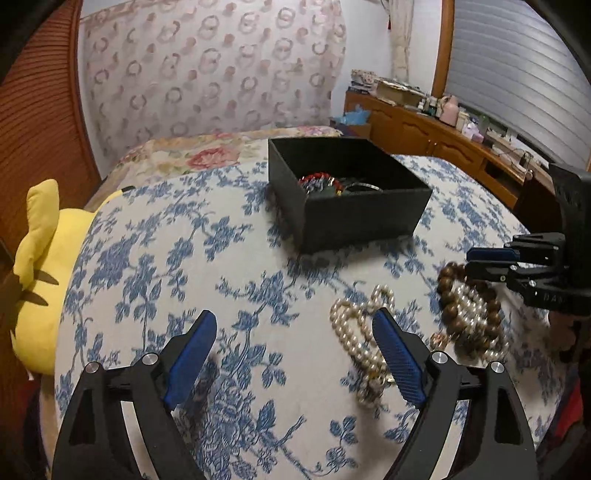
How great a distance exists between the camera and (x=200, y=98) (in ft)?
4.761

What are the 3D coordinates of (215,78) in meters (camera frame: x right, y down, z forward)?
(-0.655, -1.417, 1.374)

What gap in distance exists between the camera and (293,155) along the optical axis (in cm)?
24.3

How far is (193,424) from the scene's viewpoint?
0.093 meters

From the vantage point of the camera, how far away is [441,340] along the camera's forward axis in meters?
0.134

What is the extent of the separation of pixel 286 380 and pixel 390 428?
7.2 centimetres

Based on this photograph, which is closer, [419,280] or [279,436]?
[279,436]

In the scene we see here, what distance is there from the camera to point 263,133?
1.211 meters

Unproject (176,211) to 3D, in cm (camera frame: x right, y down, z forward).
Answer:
(-12.9, -4.3, 22.2)

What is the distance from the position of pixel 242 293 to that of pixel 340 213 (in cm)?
9.2

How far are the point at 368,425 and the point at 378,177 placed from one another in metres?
0.249

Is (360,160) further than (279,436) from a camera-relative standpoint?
Yes

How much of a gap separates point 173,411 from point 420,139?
5.754 ft

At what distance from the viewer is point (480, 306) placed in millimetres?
143

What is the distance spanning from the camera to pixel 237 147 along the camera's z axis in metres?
1.057

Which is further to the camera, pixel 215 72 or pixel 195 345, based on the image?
pixel 215 72

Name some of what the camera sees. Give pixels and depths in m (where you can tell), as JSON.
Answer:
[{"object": "yellow plush toy", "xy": [41, 273]}, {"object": "black open box", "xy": [355, 199], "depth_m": 0.158}, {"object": "cream pearl necklace", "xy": [360, 332]}, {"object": "bed", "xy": [207, 151], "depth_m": 1.017}, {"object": "red cord bracelet", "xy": [318, 180]}, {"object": "brown wooden bead bracelet", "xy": [469, 318]}]

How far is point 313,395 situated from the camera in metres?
0.113
